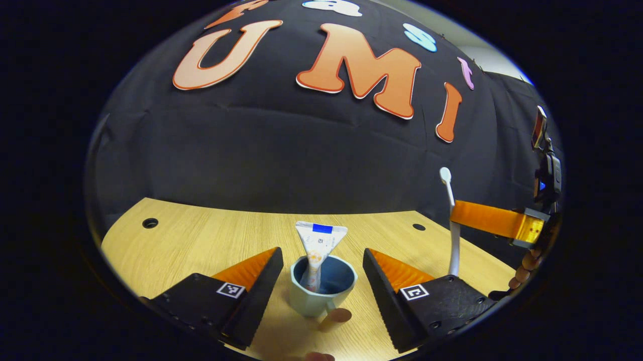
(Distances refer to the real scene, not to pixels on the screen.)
<question>What's the distance between the spot at (x=282, y=104) and the spot at (x=225, y=122)? No need to be exact.</question>
<answer>Approx. 159 millimeters</answer>
<question>how far away is the spot at (x=201, y=240) from the camera in this shot
No need to be exact.</question>
<answer>Approx. 284 millimeters</answer>
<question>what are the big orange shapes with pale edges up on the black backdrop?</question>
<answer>large cut-out letters</answer>
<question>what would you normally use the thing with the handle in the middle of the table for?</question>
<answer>it's normally used for holding drinks like coffee or tea.</answer>
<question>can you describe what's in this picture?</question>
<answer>a fisheye view of a gripper with orange fingers around a blue-grey mug with a white tube in it, on a wooden table in front of a black curtain with colourful letters.</answer>
